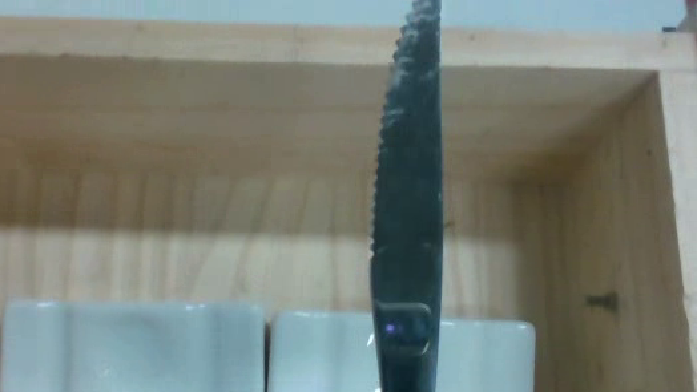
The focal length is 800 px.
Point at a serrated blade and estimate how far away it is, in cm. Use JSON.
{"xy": [409, 184], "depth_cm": 16.8}
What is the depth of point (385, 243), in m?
0.17
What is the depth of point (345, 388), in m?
0.33
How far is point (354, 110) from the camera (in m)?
0.32
